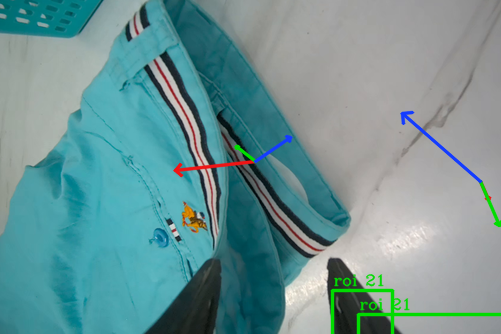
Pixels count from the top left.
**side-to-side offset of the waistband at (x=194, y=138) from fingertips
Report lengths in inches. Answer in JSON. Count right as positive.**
{"right_in": -1.9}

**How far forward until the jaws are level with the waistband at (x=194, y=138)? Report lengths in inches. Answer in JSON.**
{"answer_in": 1.8}

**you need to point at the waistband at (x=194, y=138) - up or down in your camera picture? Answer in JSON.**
{"answer": "up"}

